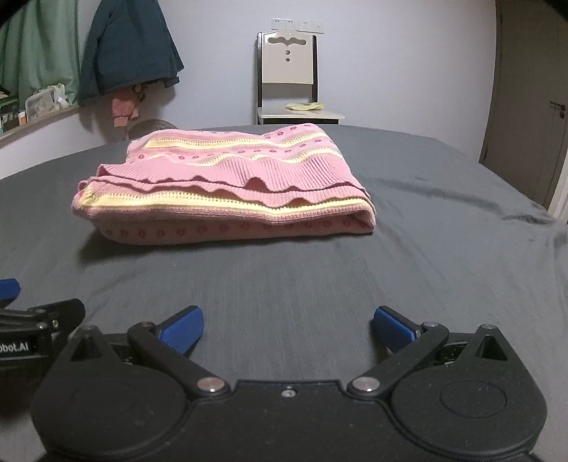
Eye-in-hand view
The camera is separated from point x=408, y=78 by 1495 millimetres.
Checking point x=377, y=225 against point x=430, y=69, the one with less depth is point x=377, y=225.
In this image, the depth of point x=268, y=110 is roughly 1220 millimetres.
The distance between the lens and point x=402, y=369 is 61 millimetres.
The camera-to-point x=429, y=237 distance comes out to 178 millimetres.
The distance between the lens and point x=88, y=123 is 1016 millimetres.
